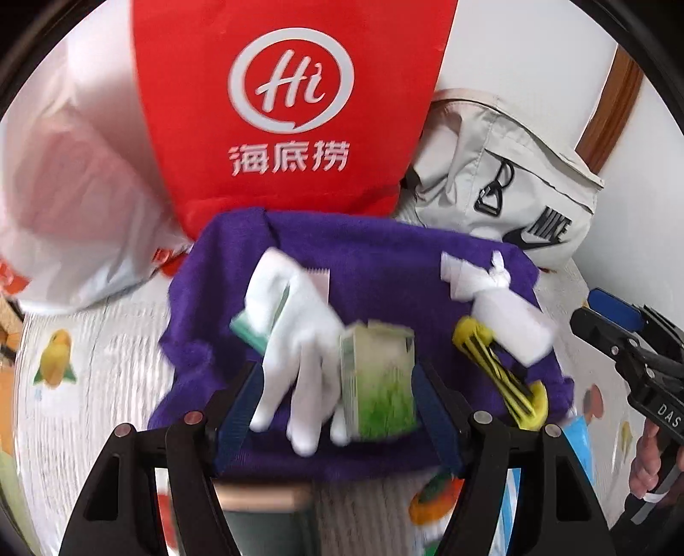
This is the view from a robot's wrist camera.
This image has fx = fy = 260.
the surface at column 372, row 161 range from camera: 8.1 inches
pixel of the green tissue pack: column 380, row 380
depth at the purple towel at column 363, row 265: 9.7 inches
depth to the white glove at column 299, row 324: 6.7 inches
